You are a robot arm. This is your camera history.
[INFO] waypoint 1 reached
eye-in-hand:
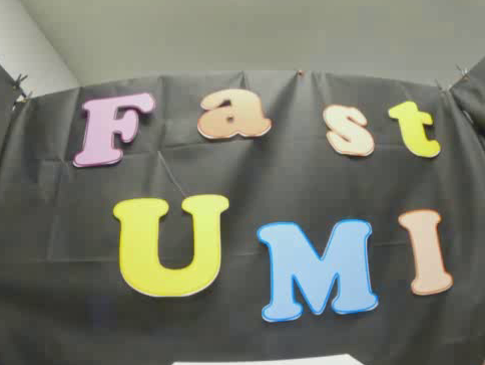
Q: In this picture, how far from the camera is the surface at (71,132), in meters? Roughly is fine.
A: 1.1
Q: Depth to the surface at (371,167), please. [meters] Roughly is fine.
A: 1.1
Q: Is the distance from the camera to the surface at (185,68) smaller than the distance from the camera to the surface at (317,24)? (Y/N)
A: N
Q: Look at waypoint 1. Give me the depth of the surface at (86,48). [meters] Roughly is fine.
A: 2.3
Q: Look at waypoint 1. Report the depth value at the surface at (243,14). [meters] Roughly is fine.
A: 2.2
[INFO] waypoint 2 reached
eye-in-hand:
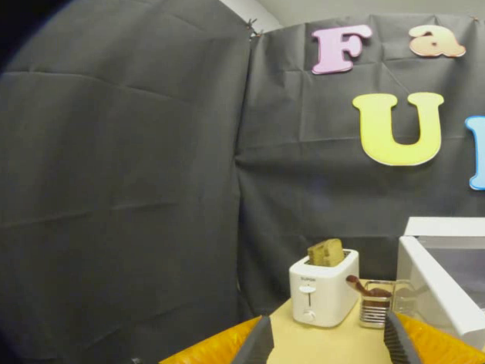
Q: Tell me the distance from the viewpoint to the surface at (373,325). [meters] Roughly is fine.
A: 0.4
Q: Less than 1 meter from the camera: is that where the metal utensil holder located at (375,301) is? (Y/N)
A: Y
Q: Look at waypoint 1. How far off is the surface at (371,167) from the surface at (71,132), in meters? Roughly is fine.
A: 1.1
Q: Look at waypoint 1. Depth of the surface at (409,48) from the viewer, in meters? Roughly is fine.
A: 2.1
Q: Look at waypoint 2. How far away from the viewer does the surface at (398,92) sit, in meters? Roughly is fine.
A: 0.8
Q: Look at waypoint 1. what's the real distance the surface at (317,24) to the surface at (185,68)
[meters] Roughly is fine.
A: 1.2
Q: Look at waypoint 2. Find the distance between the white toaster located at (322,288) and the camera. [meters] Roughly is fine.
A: 0.5
